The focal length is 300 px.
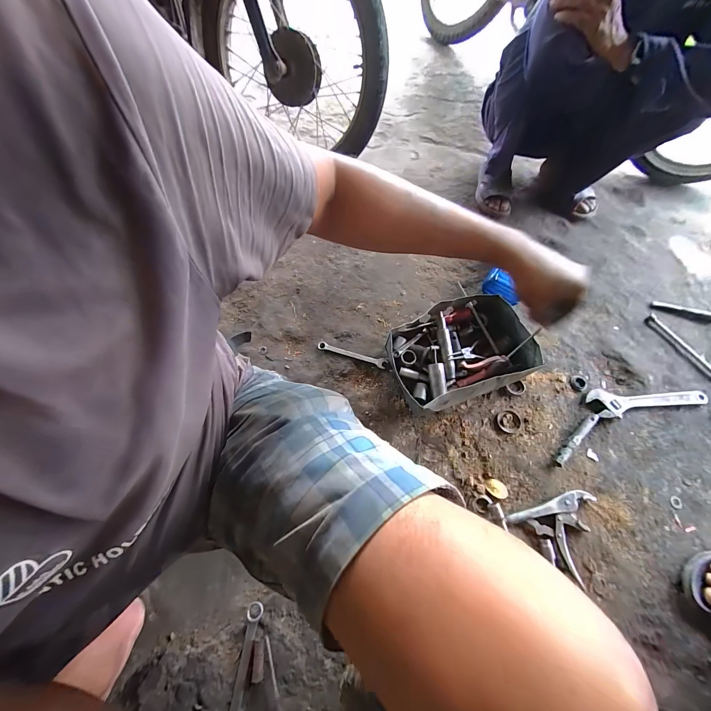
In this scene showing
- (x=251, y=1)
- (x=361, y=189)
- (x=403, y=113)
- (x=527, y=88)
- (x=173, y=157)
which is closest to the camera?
(x=173, y=157)

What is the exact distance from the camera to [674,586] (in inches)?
23.01

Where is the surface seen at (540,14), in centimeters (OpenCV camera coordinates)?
(36.6, -67.6, 59.3)

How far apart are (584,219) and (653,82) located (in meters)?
0.45

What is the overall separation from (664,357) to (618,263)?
0.32m

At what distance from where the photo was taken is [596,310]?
2.794ft

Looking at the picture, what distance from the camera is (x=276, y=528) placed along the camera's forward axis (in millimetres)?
227

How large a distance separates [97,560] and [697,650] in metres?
0.96

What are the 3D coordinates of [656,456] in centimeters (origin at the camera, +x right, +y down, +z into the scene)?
(68.6, 23.0, 68.3)

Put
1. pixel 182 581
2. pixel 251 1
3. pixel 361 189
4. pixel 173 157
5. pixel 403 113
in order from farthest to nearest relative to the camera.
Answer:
pixel 403 113, pixel 251 1, pixel 182 581, pixel 361 189, pixel 173 157

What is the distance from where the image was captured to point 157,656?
1.784 ft

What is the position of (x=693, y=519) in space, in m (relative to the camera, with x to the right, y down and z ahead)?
(0.713, 0.347, 0.632)

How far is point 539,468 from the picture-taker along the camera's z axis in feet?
2.17

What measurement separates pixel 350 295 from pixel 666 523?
0.88 meters

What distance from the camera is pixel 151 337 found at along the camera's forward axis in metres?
0.16

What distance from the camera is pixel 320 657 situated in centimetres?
53.9

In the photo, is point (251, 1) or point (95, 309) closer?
point (95, 309)

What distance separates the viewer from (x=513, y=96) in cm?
72.8

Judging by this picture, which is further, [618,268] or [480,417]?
[618,268]

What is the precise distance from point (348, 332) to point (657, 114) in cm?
83.2

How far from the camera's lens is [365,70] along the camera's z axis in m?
0.83

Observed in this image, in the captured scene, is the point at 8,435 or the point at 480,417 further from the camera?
the point at 480,417

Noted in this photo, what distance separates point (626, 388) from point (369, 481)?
868 millimetres
